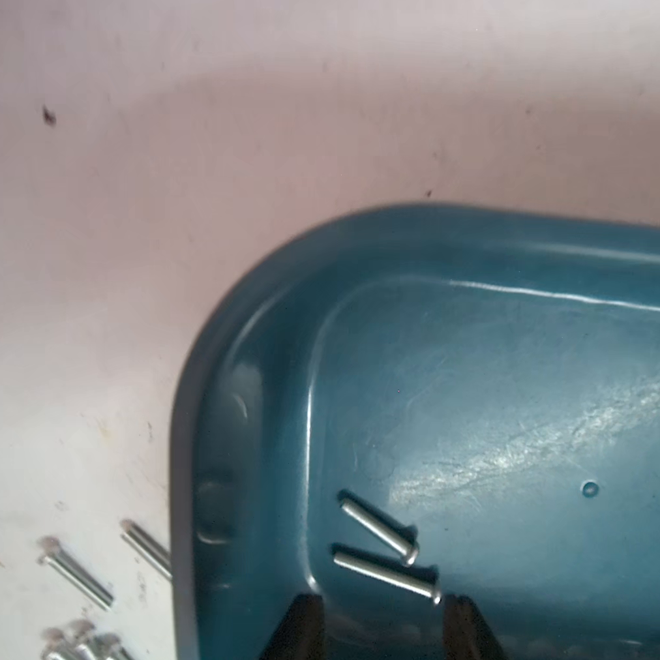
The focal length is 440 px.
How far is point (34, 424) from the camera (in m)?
0.158
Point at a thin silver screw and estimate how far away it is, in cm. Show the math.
Position in the image: (55, 557)
Opposite edges: (45, 549), (113, 599)
Size in the image = √((113 − 45)² + (599 − 549)²) = 84 px
Real size ≈ 3.3 cm
Depth = focal length × real size ÷ size in the image = 440 × 3.3 ÷ 84 = 17.3 cm
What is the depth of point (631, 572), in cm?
17.0
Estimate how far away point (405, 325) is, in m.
0.143
